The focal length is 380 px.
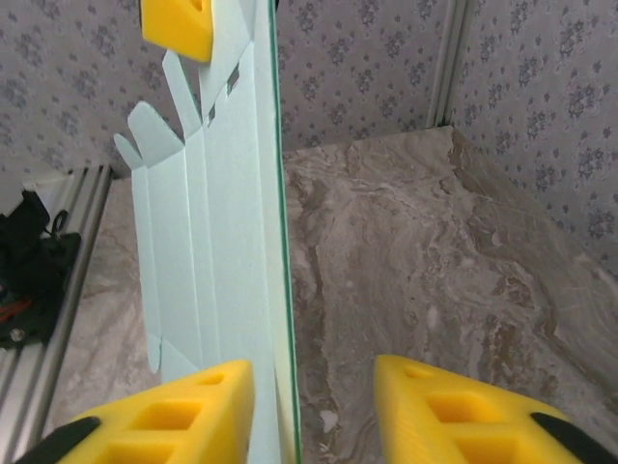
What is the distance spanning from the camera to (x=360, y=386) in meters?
0.411

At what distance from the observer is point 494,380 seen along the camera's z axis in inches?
16.02

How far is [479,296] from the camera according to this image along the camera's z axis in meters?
0.488

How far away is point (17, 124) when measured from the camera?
67.9 cm

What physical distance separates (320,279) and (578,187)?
1.324 ft

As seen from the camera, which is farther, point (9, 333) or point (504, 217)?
point (504, 217)

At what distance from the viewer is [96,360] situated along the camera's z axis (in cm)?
44.8

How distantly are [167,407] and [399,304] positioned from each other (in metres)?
0.442

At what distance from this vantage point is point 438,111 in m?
0.844

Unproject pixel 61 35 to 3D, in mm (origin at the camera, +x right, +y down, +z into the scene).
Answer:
(-403, -319, 604)

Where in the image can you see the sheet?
(222, 213)

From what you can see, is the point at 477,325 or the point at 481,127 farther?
the point at 481,127

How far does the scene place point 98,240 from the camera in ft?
1.977

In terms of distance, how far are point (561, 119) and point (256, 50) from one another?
609 mm

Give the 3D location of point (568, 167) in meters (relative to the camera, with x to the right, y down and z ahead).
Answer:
(0.387, -0.097, 0.560)

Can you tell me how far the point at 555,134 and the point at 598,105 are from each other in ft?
0.254

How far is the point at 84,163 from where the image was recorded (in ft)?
2.493

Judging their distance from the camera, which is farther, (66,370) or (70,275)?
(70,275)
